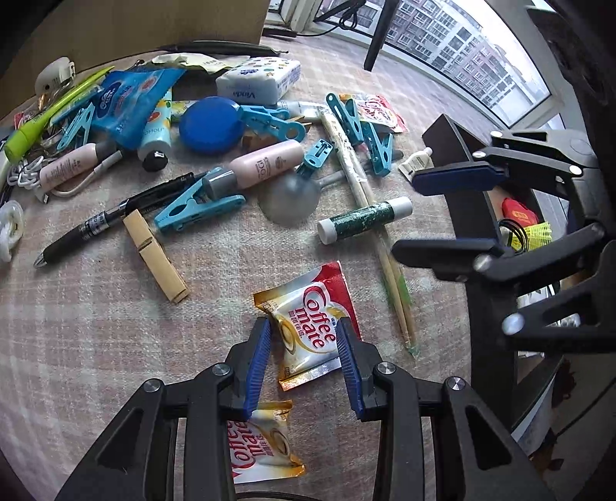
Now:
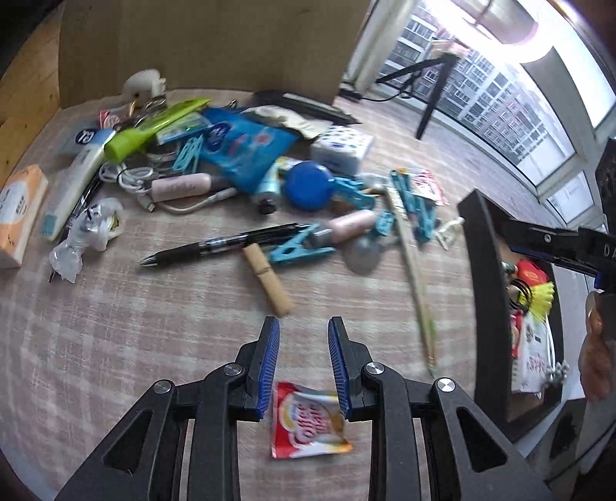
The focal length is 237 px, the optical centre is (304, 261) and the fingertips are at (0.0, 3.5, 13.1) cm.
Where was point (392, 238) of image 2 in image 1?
[334, 174]
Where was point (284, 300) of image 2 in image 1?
[170, 278]
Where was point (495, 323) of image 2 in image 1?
[488, 276]
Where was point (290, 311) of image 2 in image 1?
[185, 293]
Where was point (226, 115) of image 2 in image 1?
[122, 75]
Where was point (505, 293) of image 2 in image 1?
[499, 235]
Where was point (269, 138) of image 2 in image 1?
[154, 80]
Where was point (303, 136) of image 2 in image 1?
[207, 72]
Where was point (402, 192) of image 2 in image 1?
[345, 118]
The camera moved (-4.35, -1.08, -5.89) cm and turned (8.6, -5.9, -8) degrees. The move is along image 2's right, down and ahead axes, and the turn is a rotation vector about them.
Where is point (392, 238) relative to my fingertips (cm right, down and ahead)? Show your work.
In image 1: (334, 174)
Lens distortion: too large to triangulate
Estimated depth ≈ 23.7 cm
Right of the camera ≈ 9.3 cm
Down from the camera ≈ -2.4 cm
From the fingertips = (right, down, depth) - fingertips = (9.3, -2.4, 23.7) - (0.0, 3.5, 13.1) = (9.3, -5.9, 10.6) cm
Would closing now pinch that exact spot? no
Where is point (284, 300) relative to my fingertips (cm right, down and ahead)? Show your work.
In image 1: (170, 278)
Lens distortion: too large to triangulate
Estimated depth ≈ 17.1 cm
Right of the camera = (x - centre x) * depth / focal length = (284 - 304) * 17.1 / 237 = -1.4 cm
Down from the camera = (y - centre y) * depth / focal length = (300 - 261) * 17.1 / 237 = 2.8 cm
From the fingertips = (right, down, depth) - fingertips = (-1.4, 2.8, 17.1) - (0.0, 3.5, 13.1) = (-1.4, -0.7, 4.0) cm
Would closing now pinch that exact spot? no
